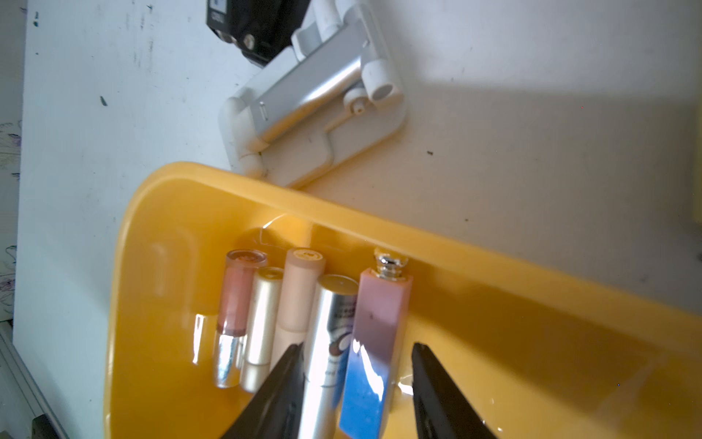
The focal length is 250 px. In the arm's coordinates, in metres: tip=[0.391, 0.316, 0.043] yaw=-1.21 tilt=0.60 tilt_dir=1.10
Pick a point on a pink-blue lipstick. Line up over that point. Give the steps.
Pink-blue lipstick: pixel (380, 315)
Spot straight below the gripper: (364, 345)
Gap right in the picture ≈ 0.007 m
Gap up in the picture ≈ 0.013 m
Picture right, in the arm's axes = (cos(yaw), sin(yaw)) = (cos(-1.21), sin(-1.21)) = (0.353, -0.936)
Picture up, in the arm's axes = (-sin(yaw), cos(yaw)) = (0.936, 0.353)
Move = gap right · picture right + gap up · picture up = 0.007 · (0.353, -0.936) + 0.013 · (0.936, 0.353) = (0.015, -0.002) m
Goal = tip + move = (0.391, 0.316) + (0.015, -0.002) = (0.406, 0.314) m
Distance to move = √(0.015² + (-0.002)²) = 0.015 m
Lined up before moving (within 0.02 m)? 0.015 < 0.02, so yes
